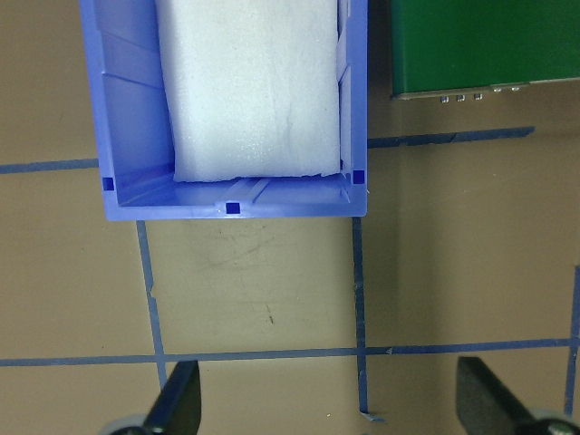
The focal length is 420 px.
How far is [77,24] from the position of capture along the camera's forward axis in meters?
0.429

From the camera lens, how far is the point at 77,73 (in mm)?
440

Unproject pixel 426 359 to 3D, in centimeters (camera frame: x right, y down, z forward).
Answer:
(15.5, 16.3, 48.8)

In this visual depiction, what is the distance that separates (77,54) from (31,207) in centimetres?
17.8

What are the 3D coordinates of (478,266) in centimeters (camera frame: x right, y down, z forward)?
(20.5, 5.3, 46.1)

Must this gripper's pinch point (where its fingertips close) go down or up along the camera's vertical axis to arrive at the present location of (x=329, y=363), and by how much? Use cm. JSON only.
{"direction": "down", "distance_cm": 11.3}

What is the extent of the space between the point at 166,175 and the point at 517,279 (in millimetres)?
390

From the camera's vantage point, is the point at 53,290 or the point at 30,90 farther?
the point at 53,290

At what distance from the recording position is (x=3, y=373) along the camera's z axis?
1.708 feet

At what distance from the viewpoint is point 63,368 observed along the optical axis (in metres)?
0.515

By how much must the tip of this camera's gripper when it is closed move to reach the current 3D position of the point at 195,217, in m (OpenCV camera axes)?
(-0.087, -0.059, 0.161)

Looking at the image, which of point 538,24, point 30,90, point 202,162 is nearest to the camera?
point 538,24

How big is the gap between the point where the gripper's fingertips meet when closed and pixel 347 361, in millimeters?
354

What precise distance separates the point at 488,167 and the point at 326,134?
17.6 centimetres

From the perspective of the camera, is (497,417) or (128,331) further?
(128,331)

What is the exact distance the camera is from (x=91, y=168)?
0.460 metres

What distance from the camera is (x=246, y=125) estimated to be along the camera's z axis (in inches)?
16.16

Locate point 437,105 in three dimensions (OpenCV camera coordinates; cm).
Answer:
(14.7, -11.6, 42.8)

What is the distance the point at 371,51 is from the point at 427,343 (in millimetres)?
326

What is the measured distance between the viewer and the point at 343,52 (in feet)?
1.116

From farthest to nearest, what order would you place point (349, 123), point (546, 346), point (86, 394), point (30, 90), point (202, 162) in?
point (86, 394)
point (546, 346)
point (30, 90)
point (202, 162)
point (349, 123)

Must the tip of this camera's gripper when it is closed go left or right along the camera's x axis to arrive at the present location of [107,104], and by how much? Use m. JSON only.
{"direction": "left", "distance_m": 0.150}

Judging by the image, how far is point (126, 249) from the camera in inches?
18.82

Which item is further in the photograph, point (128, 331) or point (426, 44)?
point (128, 331)

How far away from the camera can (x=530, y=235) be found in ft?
1.480

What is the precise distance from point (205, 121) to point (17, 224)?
0.259 meters

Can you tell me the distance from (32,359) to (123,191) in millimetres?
325
